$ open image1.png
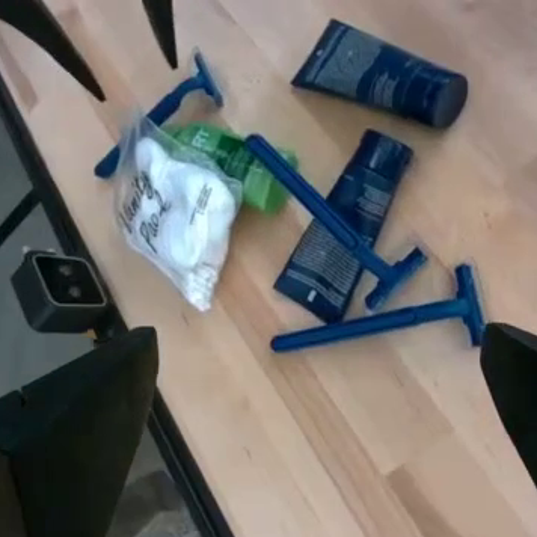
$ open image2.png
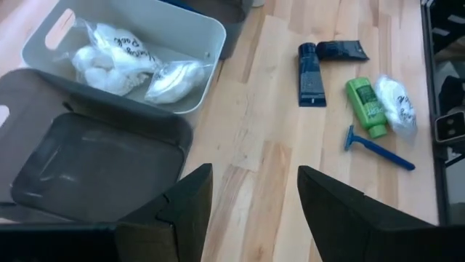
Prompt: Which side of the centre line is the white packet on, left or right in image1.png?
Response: Left.

